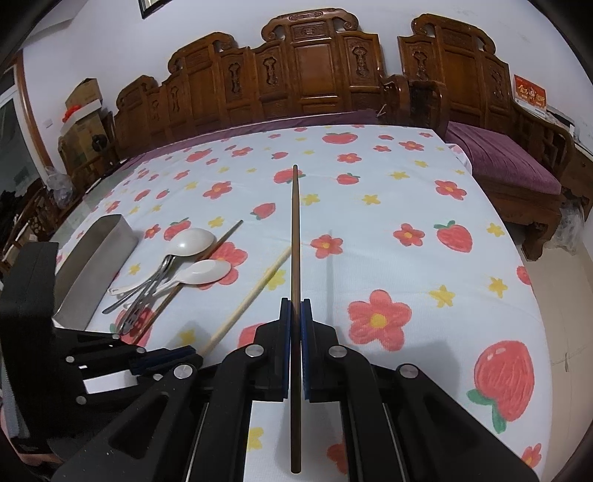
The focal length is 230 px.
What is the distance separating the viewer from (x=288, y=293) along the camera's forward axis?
0.690 ft

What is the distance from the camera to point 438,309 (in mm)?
169

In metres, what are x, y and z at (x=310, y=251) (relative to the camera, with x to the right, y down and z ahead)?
(0.016, 0.002, 0.243)

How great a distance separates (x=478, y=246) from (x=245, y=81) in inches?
53.20

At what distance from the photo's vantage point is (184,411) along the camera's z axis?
5.0 centimetres

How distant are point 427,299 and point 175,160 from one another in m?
0.709

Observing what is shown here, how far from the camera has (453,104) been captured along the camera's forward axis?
796 mm

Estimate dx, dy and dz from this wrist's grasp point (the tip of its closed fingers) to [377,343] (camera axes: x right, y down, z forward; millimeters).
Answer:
(64, 37, 34)

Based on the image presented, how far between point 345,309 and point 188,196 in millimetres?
351

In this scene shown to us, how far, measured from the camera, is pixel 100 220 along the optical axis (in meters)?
0.318

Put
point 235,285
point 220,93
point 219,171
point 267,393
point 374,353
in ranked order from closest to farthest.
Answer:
point 267,393, point 374,353, point 235,285, point 219,171, point 220,93

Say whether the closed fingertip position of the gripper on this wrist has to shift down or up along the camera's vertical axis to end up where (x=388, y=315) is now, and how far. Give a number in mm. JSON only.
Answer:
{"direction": "down", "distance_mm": 19}

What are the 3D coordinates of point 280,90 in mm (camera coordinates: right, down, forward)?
(-78, -862, 1017)

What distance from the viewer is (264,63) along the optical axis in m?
0.940

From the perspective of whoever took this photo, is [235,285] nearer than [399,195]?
Yes

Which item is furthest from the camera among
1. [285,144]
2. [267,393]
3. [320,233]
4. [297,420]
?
[285,144]

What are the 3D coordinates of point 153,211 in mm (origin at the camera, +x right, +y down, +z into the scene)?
(-280, -77, 384)

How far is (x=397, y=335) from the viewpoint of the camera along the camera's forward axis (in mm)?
163

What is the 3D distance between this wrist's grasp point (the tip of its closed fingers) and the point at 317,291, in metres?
0.081

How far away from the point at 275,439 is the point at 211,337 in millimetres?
108

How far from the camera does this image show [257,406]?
142 mm

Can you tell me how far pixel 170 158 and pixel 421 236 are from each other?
0.748m

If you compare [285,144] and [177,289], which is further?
[285,144]

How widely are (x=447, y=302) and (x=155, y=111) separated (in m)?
1.899

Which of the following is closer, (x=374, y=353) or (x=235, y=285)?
(x=374, y=353)

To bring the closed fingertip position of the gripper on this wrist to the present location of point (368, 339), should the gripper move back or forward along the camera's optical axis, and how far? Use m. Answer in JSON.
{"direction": "forward", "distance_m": 0.038}

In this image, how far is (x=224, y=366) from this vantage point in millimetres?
70
